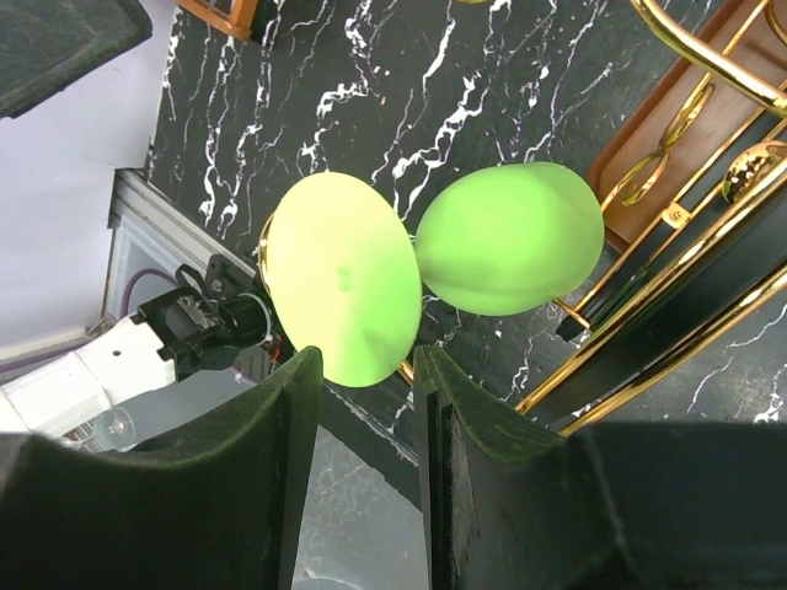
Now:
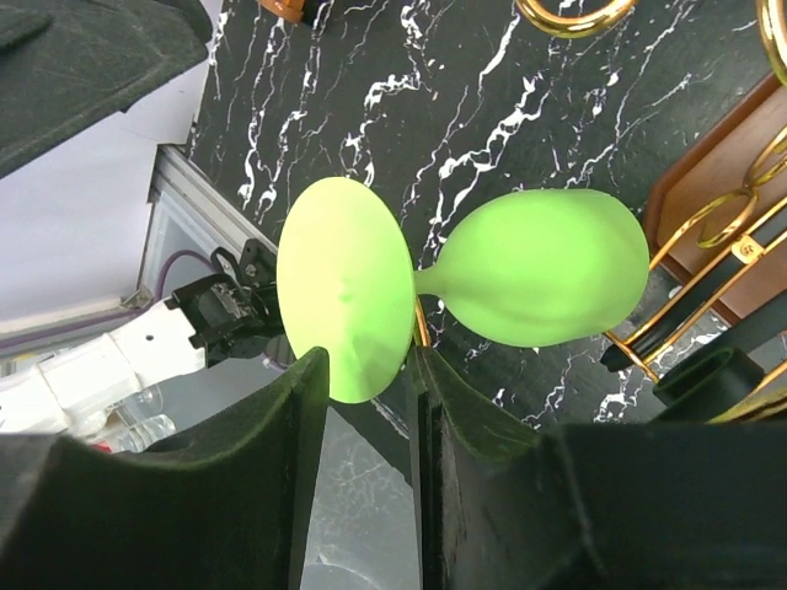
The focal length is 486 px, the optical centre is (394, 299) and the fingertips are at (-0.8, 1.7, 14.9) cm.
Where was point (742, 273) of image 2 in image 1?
[673, 237]
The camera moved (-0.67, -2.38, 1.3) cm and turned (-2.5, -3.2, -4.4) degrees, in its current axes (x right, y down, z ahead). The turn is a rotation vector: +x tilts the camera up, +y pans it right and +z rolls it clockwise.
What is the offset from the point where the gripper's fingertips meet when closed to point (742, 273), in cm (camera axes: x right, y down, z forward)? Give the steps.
Same point in image 1: (673, 237)
Lens distortion: small
With the camera's turn undone = (673, 237) rotated by (2.5, 3.2, 4.4) degrees = (717, 236)
Parallax in y = 236 − 273 = -37 px
Pixels from centre = 236 − 299 = -63 px
Depth = (focal length × move down − pixels from centre × move ahead) / parallax = (486 × (-2.38) − (-63) × 1.3) / (-37) = (-1156.68 − (-81.9)) / (-37) = -1074.78 / (-37) = 29.0 cm
Right of the camera ≈ 21.1 cm
Down from the camera ≈ -1.6 cm
From the fingertips = (right, down, depth) − fingertips = (21.1, -1.6, 29.0) − (-0.8, 1.7, 14.9) = (21.9, -3.3, 14.1) cm
If I closed now, would that point be between the fingertips? no
